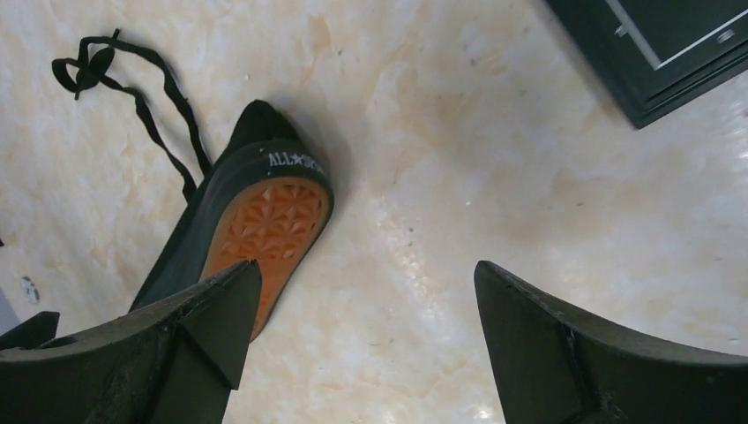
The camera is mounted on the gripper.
Is the shoe at pixel (x=256, y=216) on the gripper's line, within 40 millimetres?
No.
How far does the hand need to go straight ahead to be even with the shoe at pixel (x=256, y=216)? A rough figure will do.
47 millimetres.
